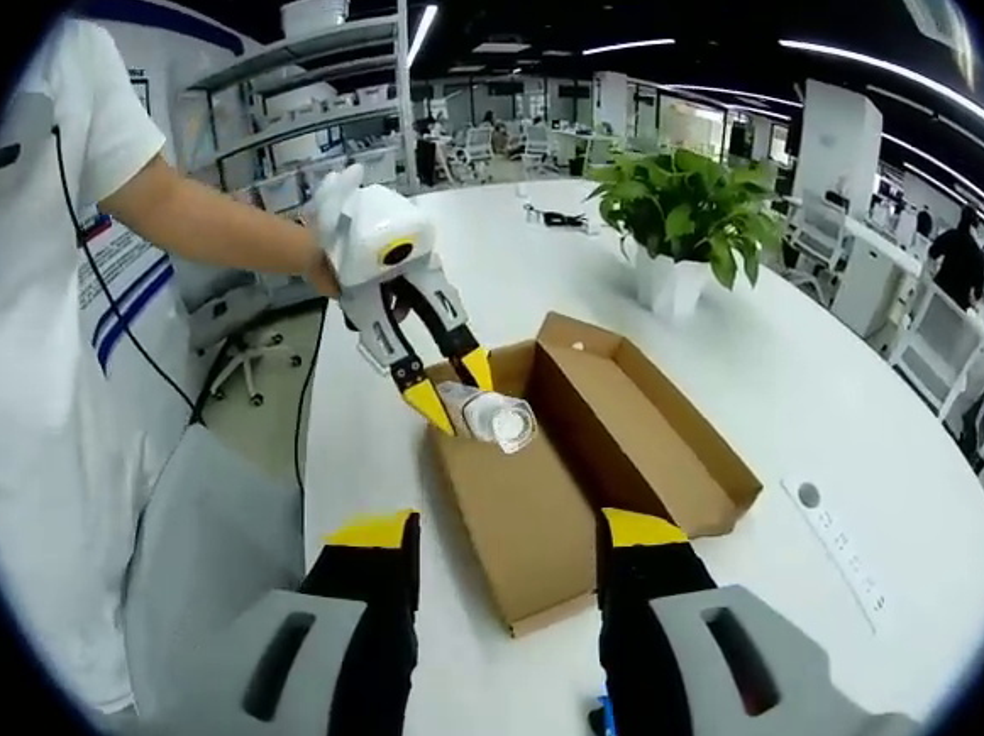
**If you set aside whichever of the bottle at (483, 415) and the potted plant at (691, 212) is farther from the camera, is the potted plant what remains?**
No.

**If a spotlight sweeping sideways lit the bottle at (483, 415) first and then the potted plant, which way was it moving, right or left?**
Right.

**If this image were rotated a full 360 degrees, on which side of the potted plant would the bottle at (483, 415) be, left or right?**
Left.

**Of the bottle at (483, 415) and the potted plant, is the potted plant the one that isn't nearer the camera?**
Yes.

